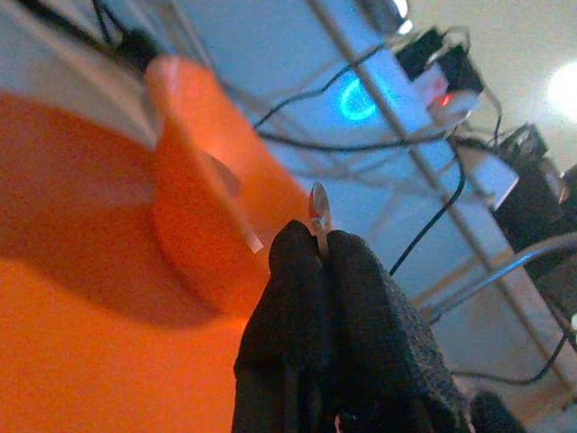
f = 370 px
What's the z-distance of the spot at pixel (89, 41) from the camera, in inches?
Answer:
11.3
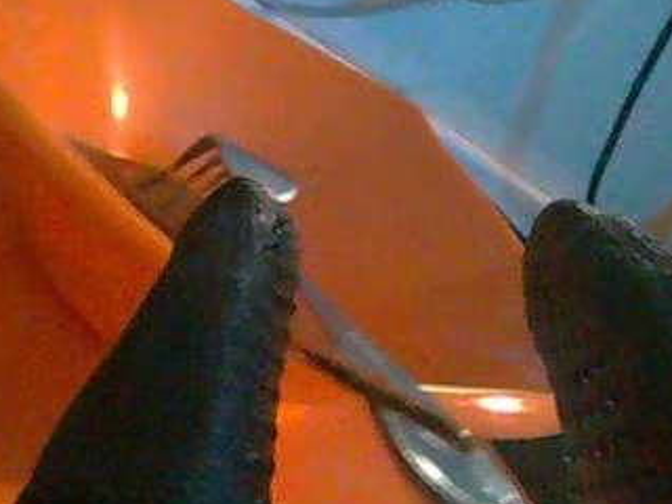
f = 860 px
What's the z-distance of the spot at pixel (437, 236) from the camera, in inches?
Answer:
11.1
